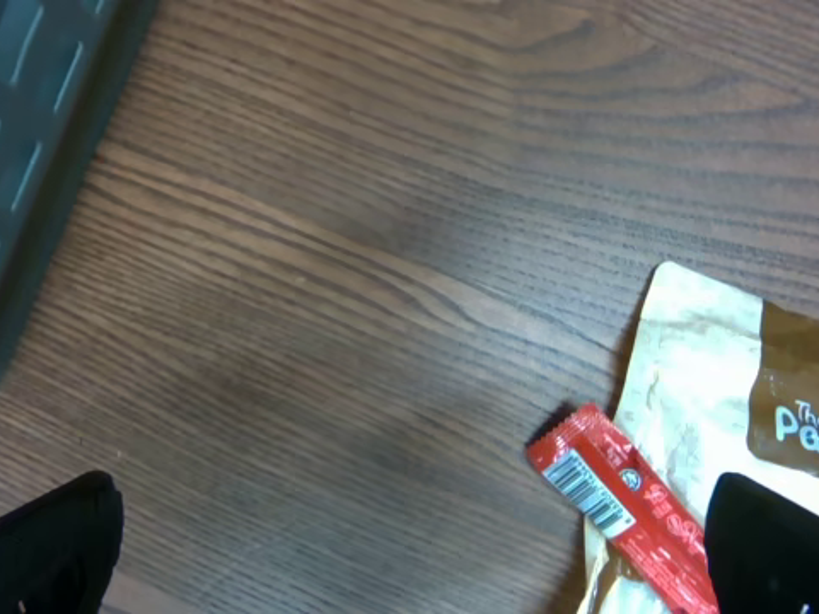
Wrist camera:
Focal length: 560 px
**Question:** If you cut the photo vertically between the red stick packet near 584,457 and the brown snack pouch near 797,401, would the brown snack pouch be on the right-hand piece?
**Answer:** Yes

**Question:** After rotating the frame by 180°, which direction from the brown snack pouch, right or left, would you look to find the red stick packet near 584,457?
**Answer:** Right

